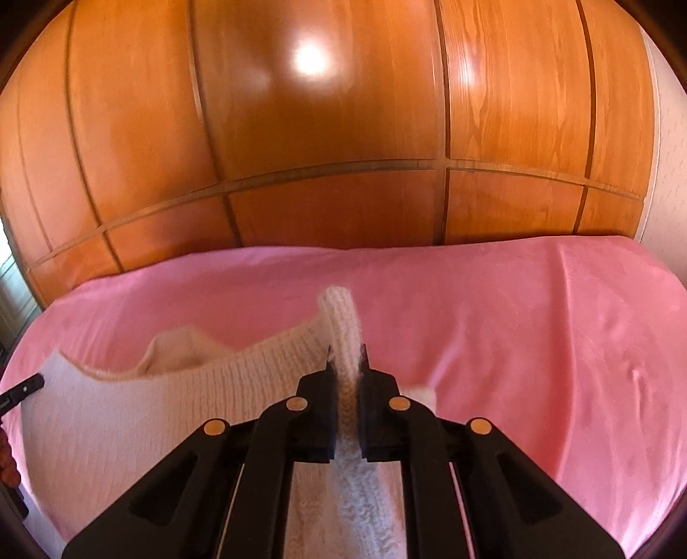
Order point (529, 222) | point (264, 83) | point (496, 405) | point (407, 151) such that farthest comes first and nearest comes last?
point (529, 222) > point (407, 151) > point (264, 83) > point (496, 405)

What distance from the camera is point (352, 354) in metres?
0.107

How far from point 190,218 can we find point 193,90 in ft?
0.810

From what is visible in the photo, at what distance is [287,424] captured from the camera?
67 mm

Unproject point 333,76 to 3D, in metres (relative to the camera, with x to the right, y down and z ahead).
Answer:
(-0.011, -0.312, 0.300)

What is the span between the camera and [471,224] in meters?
0.459

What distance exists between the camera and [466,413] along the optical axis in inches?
8.16

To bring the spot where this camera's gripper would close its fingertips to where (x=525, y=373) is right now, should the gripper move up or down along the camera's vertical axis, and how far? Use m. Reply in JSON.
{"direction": "down", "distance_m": 0.054}

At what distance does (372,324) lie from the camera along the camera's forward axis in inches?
12.05

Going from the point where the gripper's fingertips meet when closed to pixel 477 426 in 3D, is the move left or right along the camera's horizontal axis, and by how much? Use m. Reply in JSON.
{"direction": "right", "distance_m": 0.039}

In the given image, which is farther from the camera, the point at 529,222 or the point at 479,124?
the point at 529,222

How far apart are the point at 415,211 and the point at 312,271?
0.211 metres

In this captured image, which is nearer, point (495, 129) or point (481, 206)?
point (495, 129)

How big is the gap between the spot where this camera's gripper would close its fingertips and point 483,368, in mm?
190

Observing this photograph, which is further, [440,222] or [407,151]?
[440,222]

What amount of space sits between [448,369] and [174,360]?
302 mm

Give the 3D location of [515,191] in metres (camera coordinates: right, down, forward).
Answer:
(0.339, -0.186, 0.408)

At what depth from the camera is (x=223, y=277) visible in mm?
427

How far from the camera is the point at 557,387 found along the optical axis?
0.196m

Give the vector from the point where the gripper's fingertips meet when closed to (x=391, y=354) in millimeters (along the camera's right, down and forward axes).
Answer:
(53, 34, 142)

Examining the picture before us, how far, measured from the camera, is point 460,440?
0.064 metres

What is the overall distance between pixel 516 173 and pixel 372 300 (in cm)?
37.2

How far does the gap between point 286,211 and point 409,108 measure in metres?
0.272

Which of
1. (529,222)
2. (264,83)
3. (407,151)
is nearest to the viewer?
(264,83)

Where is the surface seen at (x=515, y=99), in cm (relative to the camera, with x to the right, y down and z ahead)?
(30.0, -32.2, 29.1)

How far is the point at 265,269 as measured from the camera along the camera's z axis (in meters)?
0.432

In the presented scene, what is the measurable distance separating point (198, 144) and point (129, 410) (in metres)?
0.414
